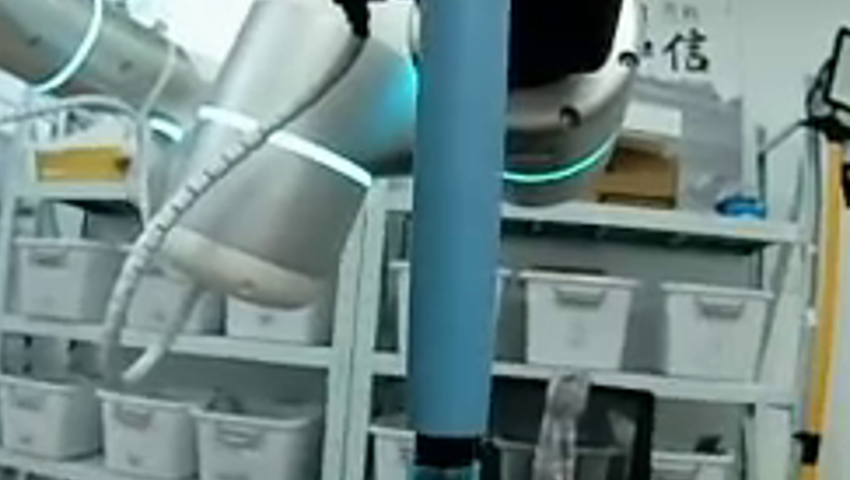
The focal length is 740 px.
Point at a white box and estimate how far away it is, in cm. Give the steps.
Location: (711, 345)
Opposite edges: (708, 375), (716, 288)
Size in pixels = √((716 - 708)² + (375 - 288)²) = 87 px
Real size ≈ 22.1 cm
Depth = focal length × real size / size in pixels = 740 × 22.1 / 87 = 188.0 cm
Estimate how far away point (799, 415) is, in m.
1.72
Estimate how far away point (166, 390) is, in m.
2.29
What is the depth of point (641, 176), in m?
2.02
